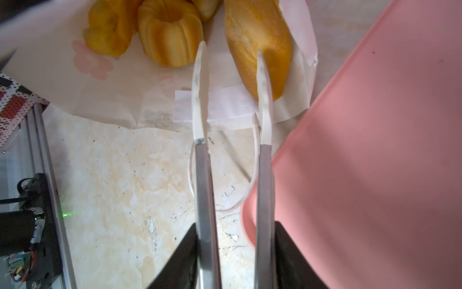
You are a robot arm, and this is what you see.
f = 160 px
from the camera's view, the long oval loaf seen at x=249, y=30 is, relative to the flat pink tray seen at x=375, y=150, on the left.
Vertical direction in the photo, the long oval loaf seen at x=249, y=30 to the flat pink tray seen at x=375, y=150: down.
